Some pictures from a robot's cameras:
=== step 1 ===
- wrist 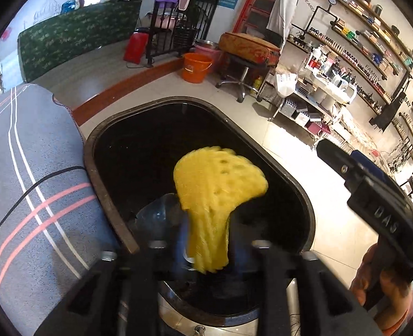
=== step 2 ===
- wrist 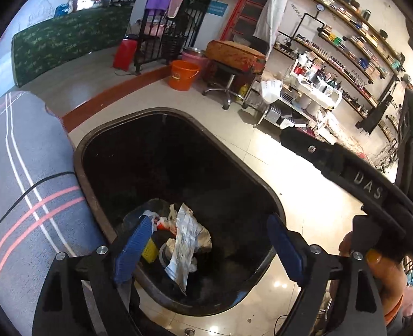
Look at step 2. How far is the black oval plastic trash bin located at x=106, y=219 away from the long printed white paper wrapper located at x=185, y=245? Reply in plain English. Close to 15.2 cm.
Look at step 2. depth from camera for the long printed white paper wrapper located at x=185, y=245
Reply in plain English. Maybe 25.2 cm.
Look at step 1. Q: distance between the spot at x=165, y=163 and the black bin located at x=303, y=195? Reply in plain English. About 26.8 cm.
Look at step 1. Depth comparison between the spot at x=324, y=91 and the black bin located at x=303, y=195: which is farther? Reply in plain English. Looks like the spot at x=324, y=91.
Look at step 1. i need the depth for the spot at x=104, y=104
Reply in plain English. 100.1 cm, roughly.
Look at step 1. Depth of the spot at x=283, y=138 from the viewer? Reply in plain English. 131.0 cm or so.
